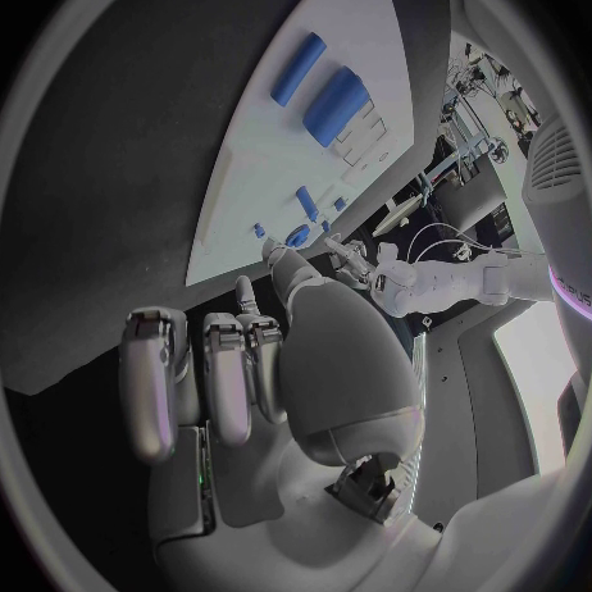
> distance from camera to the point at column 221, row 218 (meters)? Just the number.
0.171
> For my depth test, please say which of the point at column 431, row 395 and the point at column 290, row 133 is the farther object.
point at column 431, row 395
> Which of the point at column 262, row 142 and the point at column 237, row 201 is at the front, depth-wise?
point at column 262, row 142
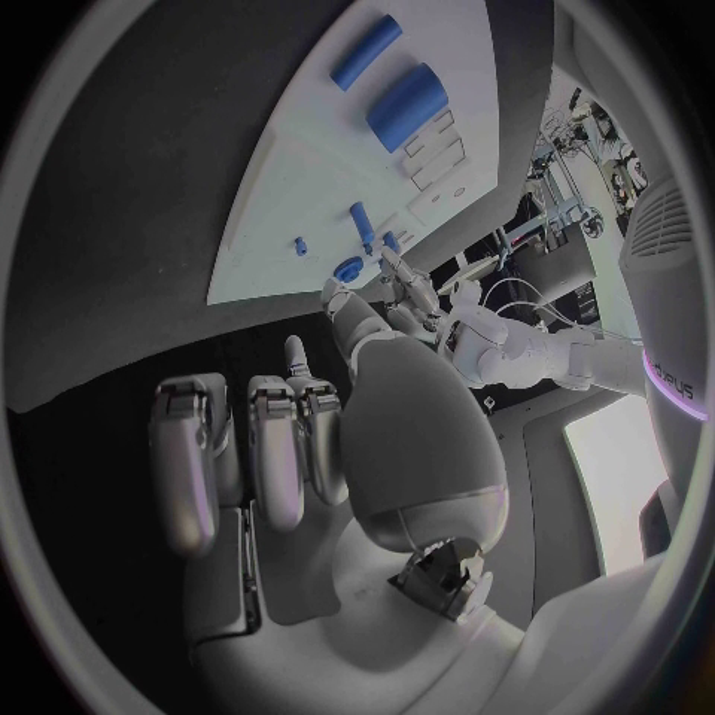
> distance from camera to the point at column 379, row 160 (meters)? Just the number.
0.165
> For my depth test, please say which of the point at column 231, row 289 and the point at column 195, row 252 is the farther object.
point at column 231, row 289
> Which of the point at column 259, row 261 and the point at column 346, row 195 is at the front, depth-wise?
point at column 346, row 195
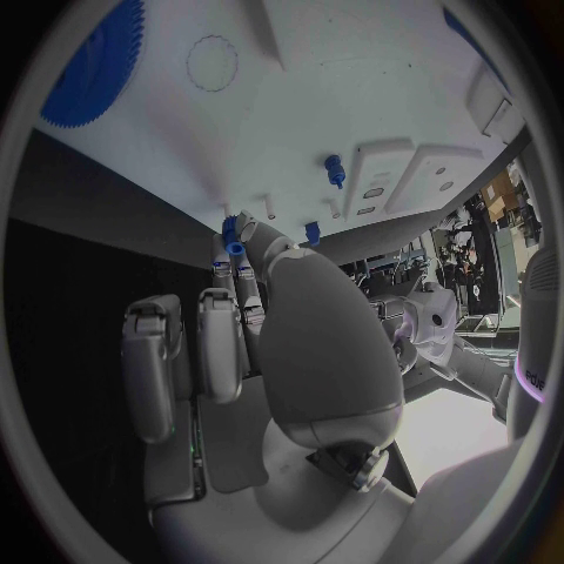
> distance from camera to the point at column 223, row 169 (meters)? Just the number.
0.097
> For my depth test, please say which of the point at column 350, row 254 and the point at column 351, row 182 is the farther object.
point at column 350, row 254
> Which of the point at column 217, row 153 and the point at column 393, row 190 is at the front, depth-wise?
point at column 217, row 153
